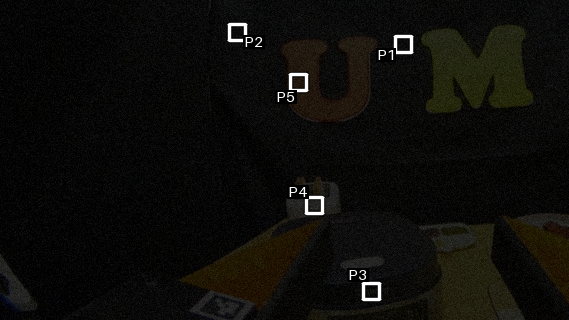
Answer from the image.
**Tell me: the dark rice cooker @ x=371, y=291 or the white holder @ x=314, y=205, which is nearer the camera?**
The dark rice cooker is in front.

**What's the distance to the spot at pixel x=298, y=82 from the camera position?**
Close to 1101 mm.

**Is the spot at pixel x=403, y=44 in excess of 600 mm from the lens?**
Yep.

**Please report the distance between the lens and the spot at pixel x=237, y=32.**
That's 1134 mm.

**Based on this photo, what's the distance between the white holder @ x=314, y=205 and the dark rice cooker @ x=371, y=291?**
Close to 411 mm.

